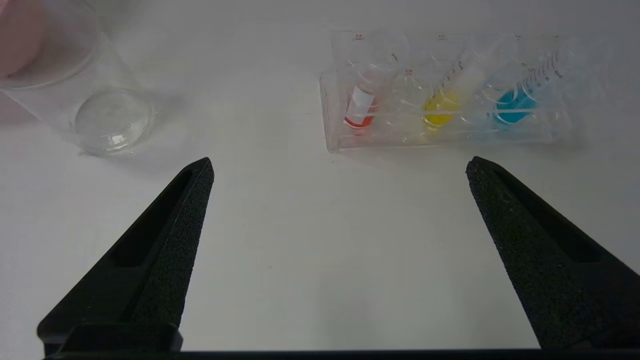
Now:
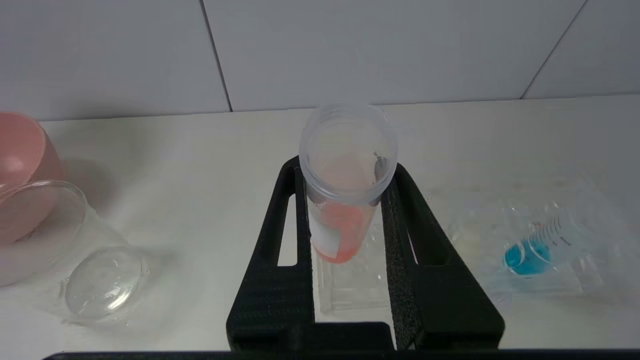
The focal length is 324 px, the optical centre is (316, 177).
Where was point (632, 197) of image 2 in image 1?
[611, 66]
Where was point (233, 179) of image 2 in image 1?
[233, 28]
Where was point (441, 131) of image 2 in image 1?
out of view
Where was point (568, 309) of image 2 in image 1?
[538, 155]
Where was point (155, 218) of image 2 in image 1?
[155, 63]
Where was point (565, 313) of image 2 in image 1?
[534, 158]
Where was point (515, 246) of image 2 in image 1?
[509, 90]
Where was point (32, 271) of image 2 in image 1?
[34, 108]
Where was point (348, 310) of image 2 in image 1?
[350, 150]
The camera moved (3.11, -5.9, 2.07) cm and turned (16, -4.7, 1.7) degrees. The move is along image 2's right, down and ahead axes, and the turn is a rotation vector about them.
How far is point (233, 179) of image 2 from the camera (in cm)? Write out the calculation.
In image 1: (233, 28)
Lens distortion: small
Without the rotation = (233, 28) rotated by (-16, 4.7, -1.7) degrees = (264, 131)
Parallax in y = 131 - 179 = -48 px
Pixels from centre = 131 - 177 = -46 px
Depth = (focal length × move down - pixels from centre × move ahead) / parallax = (324 × (-5.9) - (-46) × 2.07) / (-48) = (-1911.6 - (-95.22)) / (-48) = -1816.38 / (-48) = 37.8 cm
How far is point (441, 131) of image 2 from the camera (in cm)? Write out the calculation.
In image 1: out of view, so can't triangulate
Depth by eye ≈ 41.4 cm
